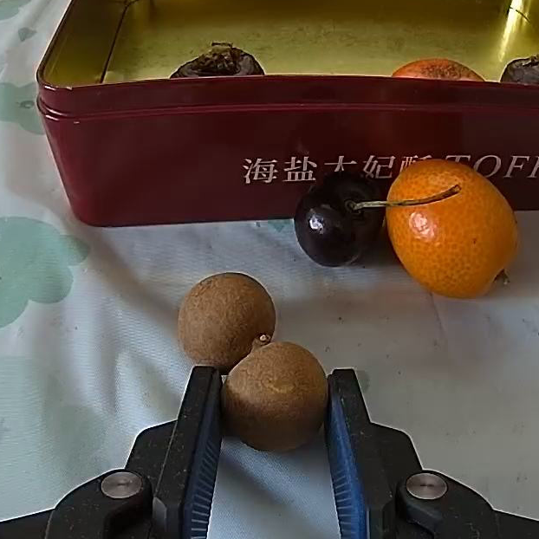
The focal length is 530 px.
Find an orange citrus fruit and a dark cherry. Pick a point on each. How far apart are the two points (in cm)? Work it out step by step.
Orange citrus fruit: pixel (452, 230), depth ≈ 13.1 cm
Dark cherry: pixel (340, 221), depth ≈ 14.1 cm
Difference across the image ≈ 2.8 cm
Depth difference = 14.1 - 13.1 = 1.0 cm
Total distance = √(difference across the image² + depth difference²) = √(2.8² + 1.0²) = 3.0 cm
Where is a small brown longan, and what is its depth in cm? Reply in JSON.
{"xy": [273, 407], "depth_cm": 10.7}
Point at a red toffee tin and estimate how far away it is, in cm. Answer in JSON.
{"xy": [355, 160], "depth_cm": 15.2}
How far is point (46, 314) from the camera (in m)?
0.143
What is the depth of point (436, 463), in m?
0.118
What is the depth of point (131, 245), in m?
0.161
